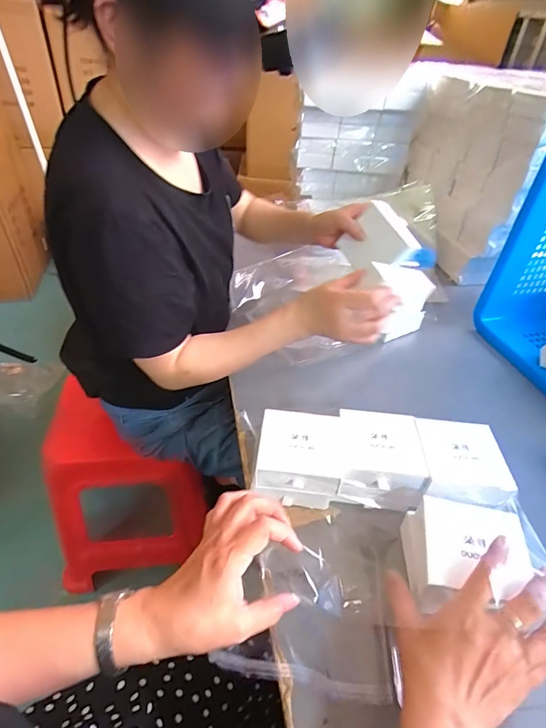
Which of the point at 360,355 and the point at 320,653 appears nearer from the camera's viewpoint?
the point at 320,653

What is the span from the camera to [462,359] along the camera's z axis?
0.720m

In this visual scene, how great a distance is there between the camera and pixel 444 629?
0.314 m

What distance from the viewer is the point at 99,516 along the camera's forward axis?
1.225m

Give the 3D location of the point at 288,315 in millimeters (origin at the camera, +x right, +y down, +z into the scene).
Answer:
(21, -65, 537)

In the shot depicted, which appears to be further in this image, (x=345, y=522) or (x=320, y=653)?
(x=345, y=522)

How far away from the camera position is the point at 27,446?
1382 mm

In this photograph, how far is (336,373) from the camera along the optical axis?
65.2 centimetres

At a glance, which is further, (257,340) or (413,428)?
(257,340)

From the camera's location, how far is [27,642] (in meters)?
0.294

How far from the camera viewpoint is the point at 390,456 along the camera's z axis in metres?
0.451

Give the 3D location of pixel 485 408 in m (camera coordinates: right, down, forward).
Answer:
(0.330, 0.069, 0.622)

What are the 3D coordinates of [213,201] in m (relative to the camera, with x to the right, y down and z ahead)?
(-0.087, -0.240, 0.589)

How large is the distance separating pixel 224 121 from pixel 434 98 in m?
0.654

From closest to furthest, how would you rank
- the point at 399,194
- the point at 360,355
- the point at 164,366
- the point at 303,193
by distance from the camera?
the point at 164,366
the point at 360,355
the point at 399,194
the point at 303,193

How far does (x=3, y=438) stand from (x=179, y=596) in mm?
1373

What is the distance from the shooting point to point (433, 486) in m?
0.429

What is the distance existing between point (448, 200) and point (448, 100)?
0.229 m

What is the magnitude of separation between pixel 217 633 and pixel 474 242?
0.892 meters

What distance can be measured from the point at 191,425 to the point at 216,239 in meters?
0.337

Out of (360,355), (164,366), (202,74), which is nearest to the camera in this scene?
(202,74)

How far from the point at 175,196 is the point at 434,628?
0.539 m

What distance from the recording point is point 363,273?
52.7 centimetres
